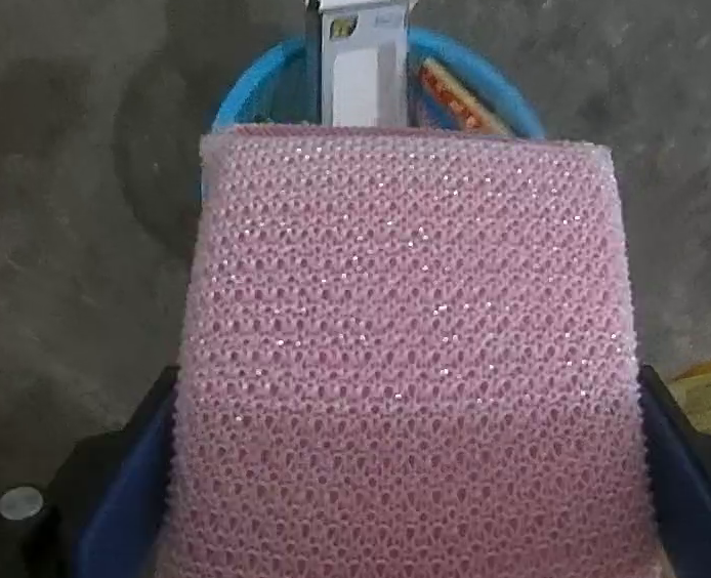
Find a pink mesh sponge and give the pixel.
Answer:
(411, 399)

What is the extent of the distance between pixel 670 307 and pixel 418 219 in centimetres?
72.1

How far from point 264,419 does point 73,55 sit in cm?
59.7

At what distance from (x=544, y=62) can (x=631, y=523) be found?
0.737 meters

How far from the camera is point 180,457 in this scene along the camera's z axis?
9.3 cm

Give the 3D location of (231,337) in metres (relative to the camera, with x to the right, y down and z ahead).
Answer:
(-0.020, 0.008, 0.101)

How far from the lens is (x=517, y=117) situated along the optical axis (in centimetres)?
44.1

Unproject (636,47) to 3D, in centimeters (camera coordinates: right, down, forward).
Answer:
(39.4, -33.3, 78.2)

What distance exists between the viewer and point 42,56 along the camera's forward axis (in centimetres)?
55.5

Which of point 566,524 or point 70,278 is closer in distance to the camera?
point 566,524

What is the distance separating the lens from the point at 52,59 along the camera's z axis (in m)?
0.558

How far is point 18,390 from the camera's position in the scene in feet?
1.655

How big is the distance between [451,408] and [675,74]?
894 millimetres

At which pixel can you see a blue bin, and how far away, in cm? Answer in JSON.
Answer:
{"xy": [245, 79], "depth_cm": 38.4}

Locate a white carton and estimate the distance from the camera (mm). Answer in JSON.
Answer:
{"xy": [360, 41], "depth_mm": 370}

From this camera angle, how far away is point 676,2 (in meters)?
0.835

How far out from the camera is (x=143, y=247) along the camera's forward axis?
0.559 meters

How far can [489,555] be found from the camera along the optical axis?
8.7 centimetres

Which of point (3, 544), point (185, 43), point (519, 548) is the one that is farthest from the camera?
point (185, 43)

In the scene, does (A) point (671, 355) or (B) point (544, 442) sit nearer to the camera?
(B) point (544, 442)
